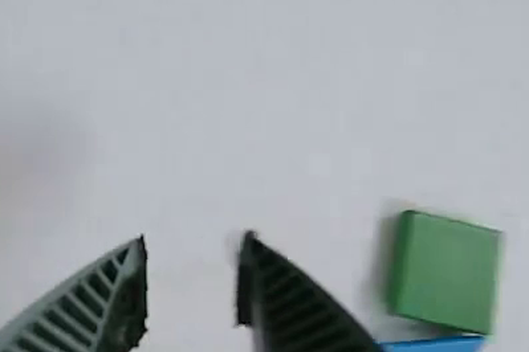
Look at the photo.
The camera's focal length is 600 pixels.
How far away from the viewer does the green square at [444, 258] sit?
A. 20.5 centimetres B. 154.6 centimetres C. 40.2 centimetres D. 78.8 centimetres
A. 20.5 centimetres
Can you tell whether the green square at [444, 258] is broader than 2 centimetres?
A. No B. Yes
B. Yes
